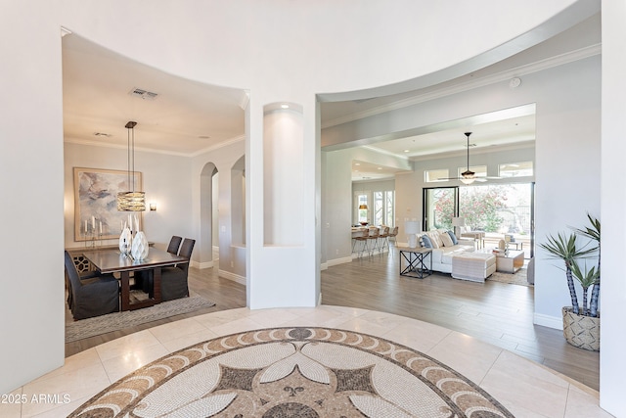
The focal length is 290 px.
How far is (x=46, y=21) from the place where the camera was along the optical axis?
2283 millimetres

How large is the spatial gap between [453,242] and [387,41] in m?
6.41

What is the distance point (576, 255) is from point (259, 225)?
3792mm

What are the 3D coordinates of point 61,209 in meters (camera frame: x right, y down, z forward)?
(-2.09, 0.00, 2.39)

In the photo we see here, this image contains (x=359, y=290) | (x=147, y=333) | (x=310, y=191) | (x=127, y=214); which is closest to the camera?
(x=147, y=333)

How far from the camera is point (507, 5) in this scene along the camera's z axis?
256 centimetres

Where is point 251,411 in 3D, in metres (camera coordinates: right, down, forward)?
(-0.39, 1.28, 1.82)

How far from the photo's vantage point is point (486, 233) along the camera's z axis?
10.2 m

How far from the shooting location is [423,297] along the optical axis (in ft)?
16.0

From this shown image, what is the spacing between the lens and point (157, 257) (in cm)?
491

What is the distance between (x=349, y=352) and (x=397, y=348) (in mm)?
474

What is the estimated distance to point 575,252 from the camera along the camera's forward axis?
339 centimetres

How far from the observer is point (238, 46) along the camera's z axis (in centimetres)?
362

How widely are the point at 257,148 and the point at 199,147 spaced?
3979mm

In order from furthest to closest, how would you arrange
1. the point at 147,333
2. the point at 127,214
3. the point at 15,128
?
the point at 127,214 > the point at 147,333 > the point at 15,128

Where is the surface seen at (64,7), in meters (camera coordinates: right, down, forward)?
(-2.07, -1.67, 2.39)

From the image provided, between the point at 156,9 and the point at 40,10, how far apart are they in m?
1.05

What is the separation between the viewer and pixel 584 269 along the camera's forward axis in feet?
11.2

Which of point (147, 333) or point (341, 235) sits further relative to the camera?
point (341, 235)

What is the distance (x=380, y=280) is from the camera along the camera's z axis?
6.03m

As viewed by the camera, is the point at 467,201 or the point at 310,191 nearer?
the point at 310,191

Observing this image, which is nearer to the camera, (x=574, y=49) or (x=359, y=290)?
(x=574, y=49)

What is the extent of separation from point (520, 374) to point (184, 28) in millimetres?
4653
